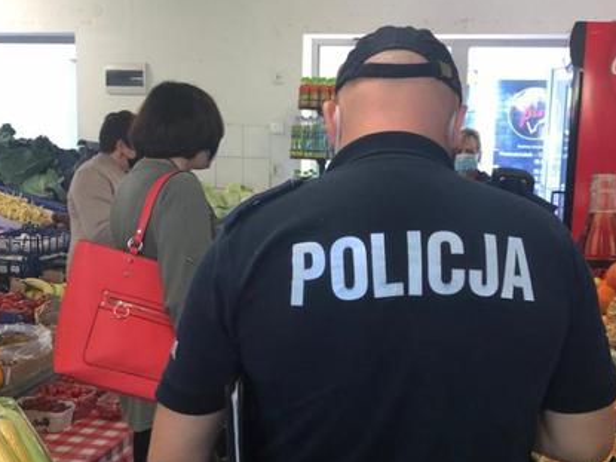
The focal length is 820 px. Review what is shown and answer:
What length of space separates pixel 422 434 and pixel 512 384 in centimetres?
15

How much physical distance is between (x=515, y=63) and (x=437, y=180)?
6468mm

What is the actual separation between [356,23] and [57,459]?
5.37m

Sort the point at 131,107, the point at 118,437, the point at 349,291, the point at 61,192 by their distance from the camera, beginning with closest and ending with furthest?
the point at 349,291 → the point at 118,437 → the point at 61,192 → the point at 131,107

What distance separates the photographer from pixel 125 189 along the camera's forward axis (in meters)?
2.39

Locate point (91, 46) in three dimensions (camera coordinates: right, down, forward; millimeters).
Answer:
(-2030, -1725, 7798)

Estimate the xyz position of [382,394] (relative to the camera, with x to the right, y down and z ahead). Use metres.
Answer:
(0.10, 0.22, 1.13)

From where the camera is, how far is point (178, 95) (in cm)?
250

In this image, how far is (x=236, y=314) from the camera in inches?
46.3

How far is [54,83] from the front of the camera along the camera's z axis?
857cm

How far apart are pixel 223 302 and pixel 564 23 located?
6110 mm

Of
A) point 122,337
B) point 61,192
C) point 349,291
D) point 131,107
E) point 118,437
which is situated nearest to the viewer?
point 349,291

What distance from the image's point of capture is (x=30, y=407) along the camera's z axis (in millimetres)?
2820

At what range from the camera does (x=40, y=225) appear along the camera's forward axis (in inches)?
203

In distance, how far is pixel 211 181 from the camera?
7765mm

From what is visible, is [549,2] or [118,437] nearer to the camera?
[118,437]

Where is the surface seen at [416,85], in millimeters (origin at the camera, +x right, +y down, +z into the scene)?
(165, -221, 1252)

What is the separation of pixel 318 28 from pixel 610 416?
20.6 ft

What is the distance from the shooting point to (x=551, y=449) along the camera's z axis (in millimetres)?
1330

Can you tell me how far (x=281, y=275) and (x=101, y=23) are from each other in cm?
716

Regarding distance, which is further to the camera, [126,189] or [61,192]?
[61,192]

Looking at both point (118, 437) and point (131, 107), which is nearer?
point (118, 437)

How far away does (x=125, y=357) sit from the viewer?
2220mm
